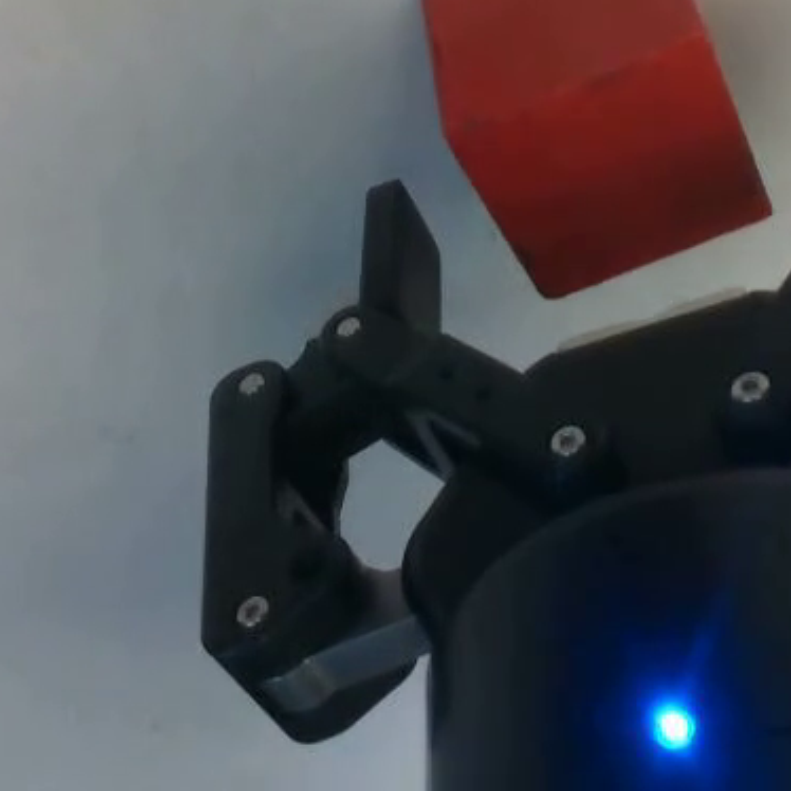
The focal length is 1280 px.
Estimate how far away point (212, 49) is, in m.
0.263
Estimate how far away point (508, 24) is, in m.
0.238
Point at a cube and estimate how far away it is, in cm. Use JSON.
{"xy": [589, 94], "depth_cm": 22.1}
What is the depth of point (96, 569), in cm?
39.0
